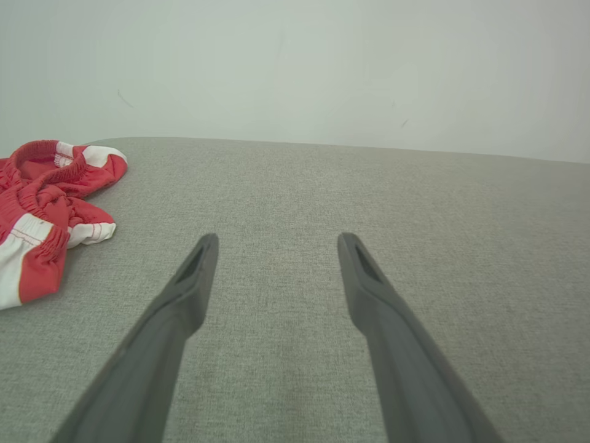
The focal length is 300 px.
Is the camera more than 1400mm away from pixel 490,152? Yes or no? no
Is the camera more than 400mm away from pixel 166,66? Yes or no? yes
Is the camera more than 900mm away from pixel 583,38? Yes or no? no
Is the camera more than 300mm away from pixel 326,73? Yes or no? yes
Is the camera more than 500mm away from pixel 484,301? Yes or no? no
